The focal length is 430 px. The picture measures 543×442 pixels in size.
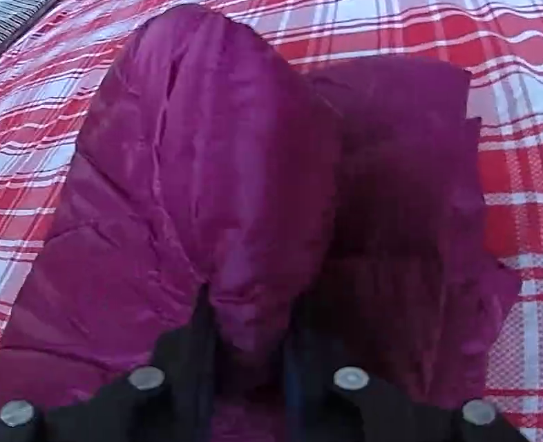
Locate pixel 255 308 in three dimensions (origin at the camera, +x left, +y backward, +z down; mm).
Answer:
(4, -94, 20)

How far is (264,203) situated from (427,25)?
0.276 meters

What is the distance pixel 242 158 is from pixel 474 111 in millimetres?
181

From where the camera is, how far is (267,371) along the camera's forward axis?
97mm

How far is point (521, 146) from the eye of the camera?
0.193 meters

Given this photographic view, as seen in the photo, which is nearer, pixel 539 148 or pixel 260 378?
pixel 260 378

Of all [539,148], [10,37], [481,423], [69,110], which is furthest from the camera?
[10,37]

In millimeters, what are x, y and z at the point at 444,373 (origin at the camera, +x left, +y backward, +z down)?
(-62, -135, 54)

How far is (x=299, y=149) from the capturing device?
10.6 cm

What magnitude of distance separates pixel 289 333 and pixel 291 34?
0.327 metres

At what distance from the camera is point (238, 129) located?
0.341 ft

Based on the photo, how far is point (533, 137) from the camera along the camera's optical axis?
0.193 meters

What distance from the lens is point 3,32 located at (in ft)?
3.429

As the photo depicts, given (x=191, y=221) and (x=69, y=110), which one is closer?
(x=191, y=221)

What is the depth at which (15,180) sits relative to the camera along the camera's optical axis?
0.399m

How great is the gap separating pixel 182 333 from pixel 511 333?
128 millimetres

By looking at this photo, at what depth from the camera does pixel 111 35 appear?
58.9 centimetres

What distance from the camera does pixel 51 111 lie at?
1.585 feet

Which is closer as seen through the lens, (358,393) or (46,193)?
(358,393)

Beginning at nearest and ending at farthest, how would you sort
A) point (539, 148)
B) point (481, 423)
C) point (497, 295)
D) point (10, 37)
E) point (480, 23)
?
1. point (481, 423)
2. point (497, 295)
3. point (539, 148)
4. point (480, 23)
5. point (10, 37)

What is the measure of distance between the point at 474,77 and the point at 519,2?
0.116 metres

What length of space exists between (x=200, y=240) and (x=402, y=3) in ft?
1.076

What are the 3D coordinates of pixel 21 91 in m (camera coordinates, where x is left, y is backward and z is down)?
(0.431, -0.614, -0.219)
